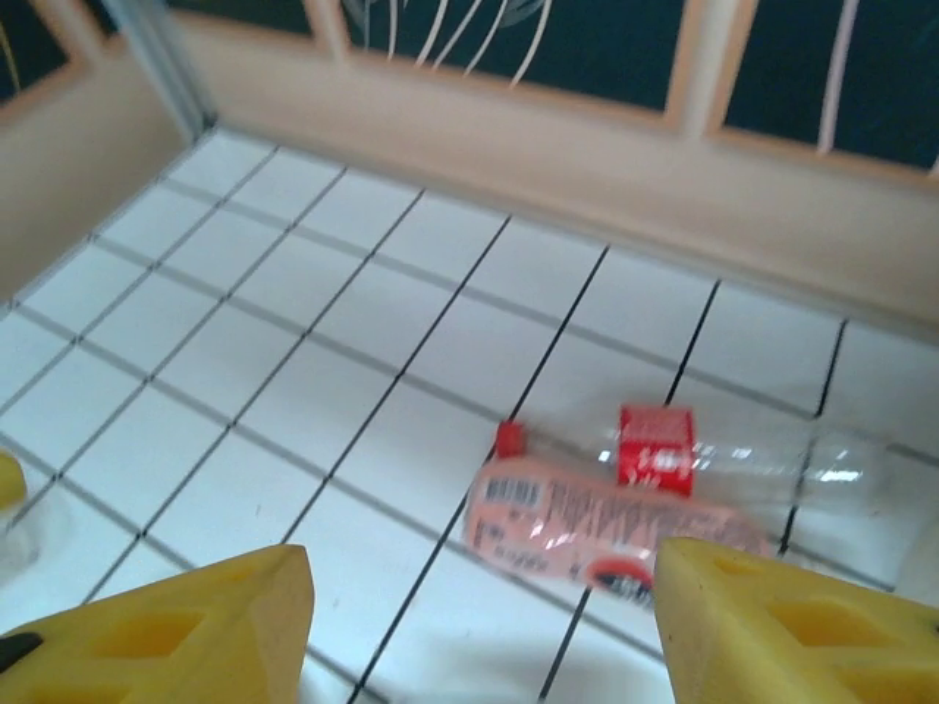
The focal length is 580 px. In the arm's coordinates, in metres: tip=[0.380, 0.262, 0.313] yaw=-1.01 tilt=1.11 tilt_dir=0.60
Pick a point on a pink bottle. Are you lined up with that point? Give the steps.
Pink bottle: pixel (602, 521)
Where the gripper would land if it went straight down: below the picture
Error right in the picture ≈ 0.050 m
Error up in the picture ≈ 0.097 m
Picture right, in the arm's axes = (cos(yaw), sin(yaw)) = (cos(-1.01), sin(-1.01)) = (0.532, -0.847)
Picture up, in the arm's axes = (-sin(yaw), cos(yaw)) = (0.847, 0.532)
Move = error right × picture right + error up × picture up = 0.050 × (0.532, -0.847) + 0.097 × (0.847, 0.532) = (0.109, 0.009) m
New position = tip + move = (0.380, 0.262) + (0.109, 0.009) = (0.489, 0.271) m
Length of the move = √(0.109² + 0.009²) = 0.109 m
Lined up (within 0.02 m)? 0.109 ≥ 0.02, so no
